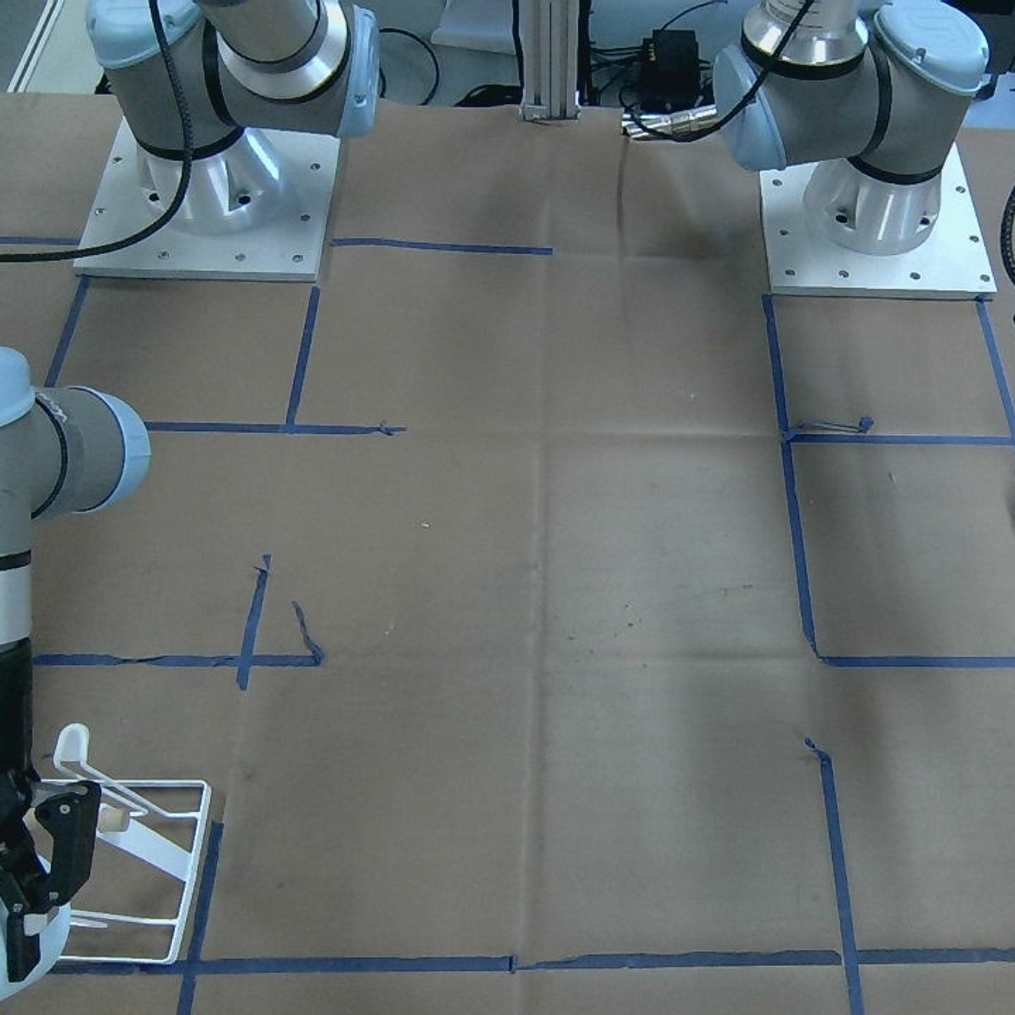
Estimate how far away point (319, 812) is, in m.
0.78
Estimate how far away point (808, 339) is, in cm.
104.5
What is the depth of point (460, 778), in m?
0.80
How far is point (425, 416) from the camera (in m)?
0.98
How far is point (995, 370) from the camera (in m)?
1.04
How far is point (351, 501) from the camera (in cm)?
92.8
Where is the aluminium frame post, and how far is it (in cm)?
(549, 28), 108.8 cm
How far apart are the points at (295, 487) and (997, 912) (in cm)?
71.1
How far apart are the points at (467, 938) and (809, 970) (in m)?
0.26
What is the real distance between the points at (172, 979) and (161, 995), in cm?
1.2
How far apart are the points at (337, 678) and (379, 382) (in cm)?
31.7
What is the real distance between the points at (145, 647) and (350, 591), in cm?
17.4
